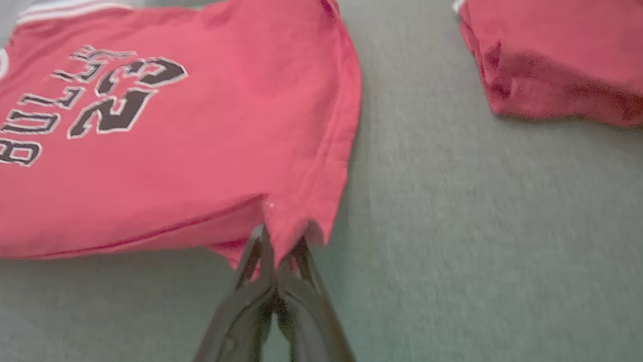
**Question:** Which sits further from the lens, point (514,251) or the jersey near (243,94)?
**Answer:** The jersey near (243,94) is deeper.

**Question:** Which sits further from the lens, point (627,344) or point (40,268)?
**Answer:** Point (40,268) is deeper.

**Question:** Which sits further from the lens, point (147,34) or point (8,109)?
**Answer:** Point (147,34) is deeper.

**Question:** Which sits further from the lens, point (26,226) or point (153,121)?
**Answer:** Point (153,121) is deeper.

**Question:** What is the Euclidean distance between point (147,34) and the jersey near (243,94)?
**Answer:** 0.152 meters or so.

